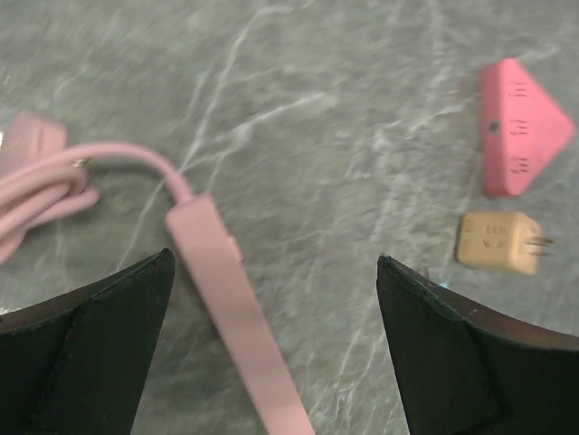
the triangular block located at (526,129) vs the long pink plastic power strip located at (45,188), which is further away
triangular block
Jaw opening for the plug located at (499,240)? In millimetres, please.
57
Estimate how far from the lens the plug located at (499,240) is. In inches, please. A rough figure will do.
13
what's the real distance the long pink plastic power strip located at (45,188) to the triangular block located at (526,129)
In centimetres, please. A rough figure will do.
45
